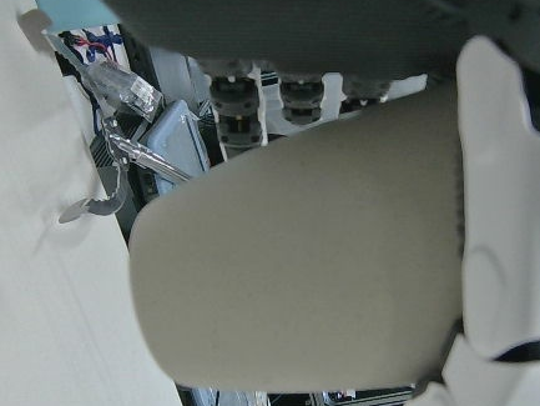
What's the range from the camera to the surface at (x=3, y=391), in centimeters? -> 34.0 centimeters
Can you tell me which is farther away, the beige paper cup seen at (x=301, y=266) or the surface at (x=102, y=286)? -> the surface at (x=102, y=286)
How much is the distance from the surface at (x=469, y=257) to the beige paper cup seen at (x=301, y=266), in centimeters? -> 3.4 centimeters
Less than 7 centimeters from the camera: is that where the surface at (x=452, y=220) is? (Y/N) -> N
